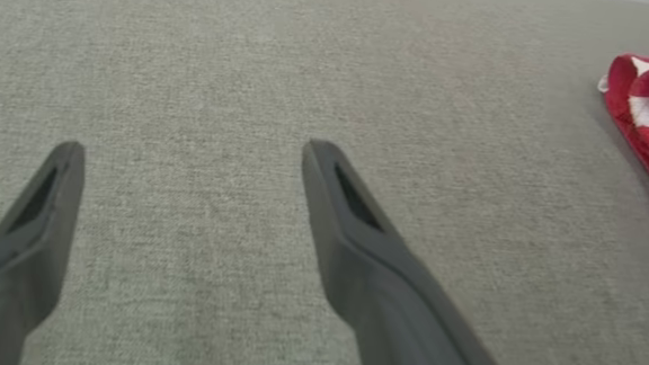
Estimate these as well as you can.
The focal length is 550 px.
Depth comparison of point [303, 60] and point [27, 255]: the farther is point [303, 60].
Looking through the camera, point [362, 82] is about 10 inches away.
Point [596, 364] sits 8 inches from the camera.
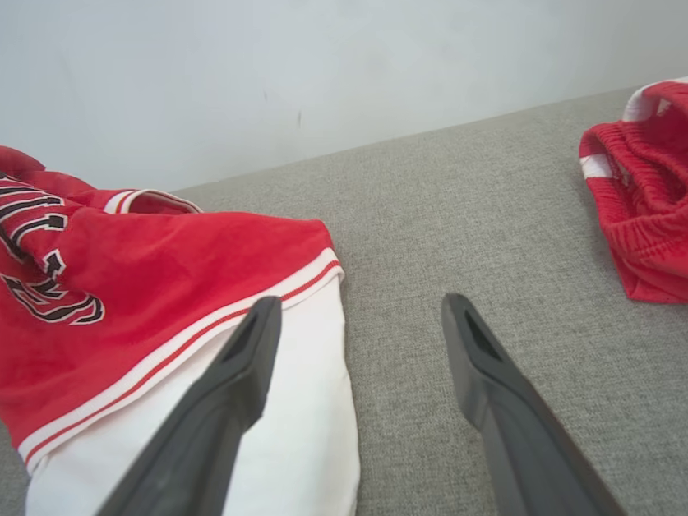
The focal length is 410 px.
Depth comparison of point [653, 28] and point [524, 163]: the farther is point [653, 28].
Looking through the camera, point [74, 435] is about 7 inches away.
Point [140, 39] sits 18 inches from the camera.
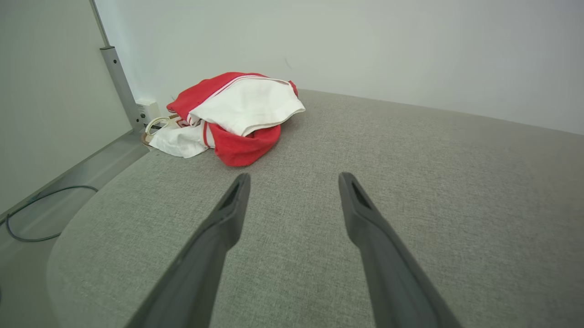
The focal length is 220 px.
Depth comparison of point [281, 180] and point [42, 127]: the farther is point [42, 127].
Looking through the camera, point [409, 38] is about 19 inches away.
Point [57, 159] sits 22 inches from the camera.
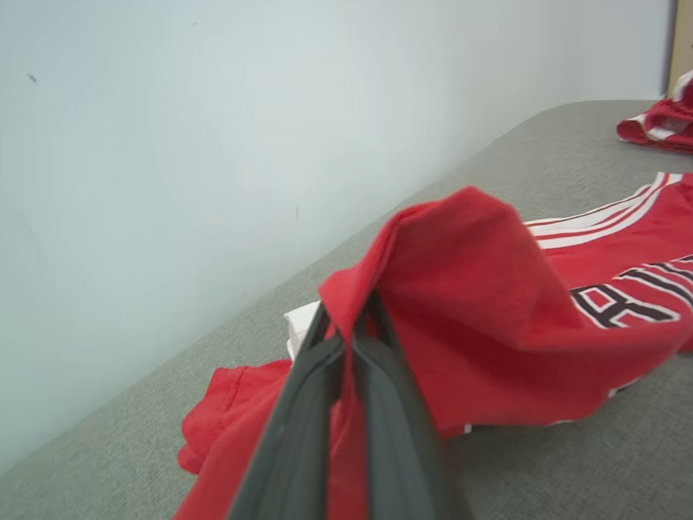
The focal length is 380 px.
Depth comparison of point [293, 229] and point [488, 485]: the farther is point [293, 229].
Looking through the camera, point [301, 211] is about 19 inches away.
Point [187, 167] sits 15 inches from the camera.
